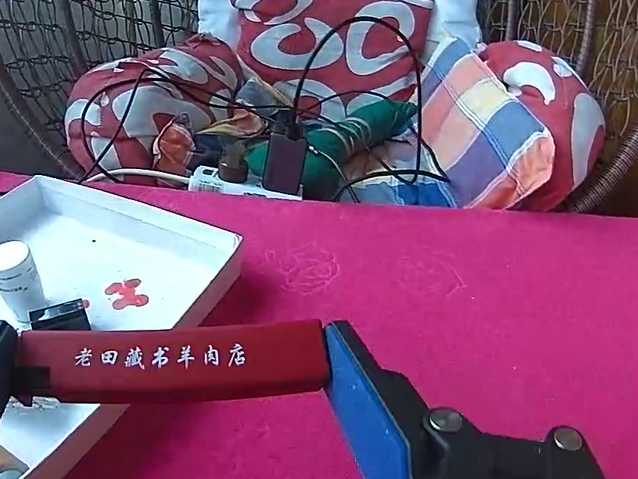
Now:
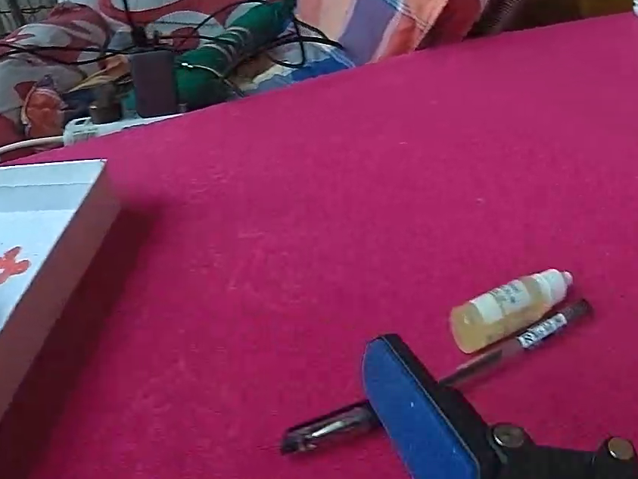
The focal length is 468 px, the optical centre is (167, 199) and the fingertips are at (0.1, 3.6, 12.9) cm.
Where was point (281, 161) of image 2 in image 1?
[377, 280]
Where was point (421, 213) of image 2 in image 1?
[473, 364]
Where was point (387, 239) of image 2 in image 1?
[442, 377]
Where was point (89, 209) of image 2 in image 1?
[219, 279]
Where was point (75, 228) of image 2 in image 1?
[206, 295]
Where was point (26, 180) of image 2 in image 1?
[157, 220]
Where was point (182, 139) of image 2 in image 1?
[298, 226]
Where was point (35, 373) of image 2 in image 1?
[143, 403]
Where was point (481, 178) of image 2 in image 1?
[526, 347]
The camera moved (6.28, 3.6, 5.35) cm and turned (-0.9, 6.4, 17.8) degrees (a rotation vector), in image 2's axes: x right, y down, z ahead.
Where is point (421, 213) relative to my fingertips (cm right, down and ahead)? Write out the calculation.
In image 1: (473, 364)
Lens distortion: too large to triangulate
Depth by eye: about 22.3 cm
Right of the camera: about 13.6 cm
Down from the camera: about 0.7 cm
Offset = (right, down, depth) - fingertips = (13.6, 0.7, 22.3) - (0.1, 3.6, 12.9) = (13.5, -2.9, 9.4) cm
Would the fingertips close on that exact spot? no
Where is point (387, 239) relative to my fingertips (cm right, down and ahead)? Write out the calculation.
In image 1: (442, 377)
Lens distortion: too large to triangulate
Depth by eye: about 22.0 cm
Right of the camera: about 11.3 cm
Down from the camera: about 2.0 cm
Offset = (right, down, depth) - fingertips = (11.3, 2.0, 22.0) - (0.1, 3.6, 12.9) = (11.2, -1.6, 9.1) cm
Would the fingertips close on that exact spot? no
